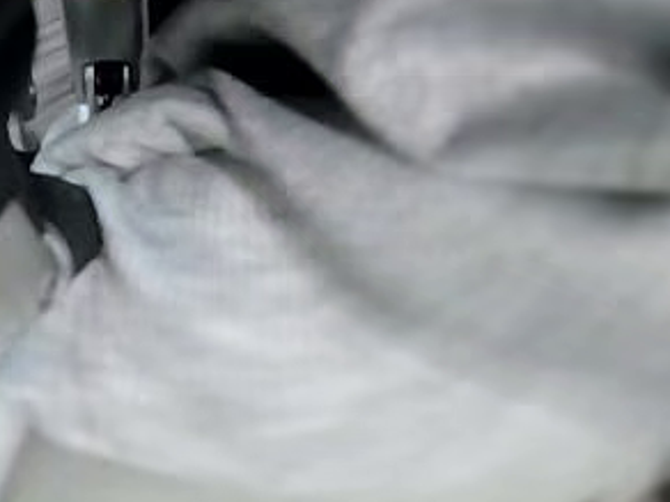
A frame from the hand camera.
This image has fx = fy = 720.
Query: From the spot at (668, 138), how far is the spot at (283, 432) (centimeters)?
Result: 6.6 cm.
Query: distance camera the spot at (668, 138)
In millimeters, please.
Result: 109 mm.
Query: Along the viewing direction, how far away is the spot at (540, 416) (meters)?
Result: 0.125 m.
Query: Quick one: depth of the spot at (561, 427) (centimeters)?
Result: 12.8 cm.
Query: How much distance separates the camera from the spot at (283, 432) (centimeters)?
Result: 11.6 cm.
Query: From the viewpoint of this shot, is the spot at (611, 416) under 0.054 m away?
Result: No.
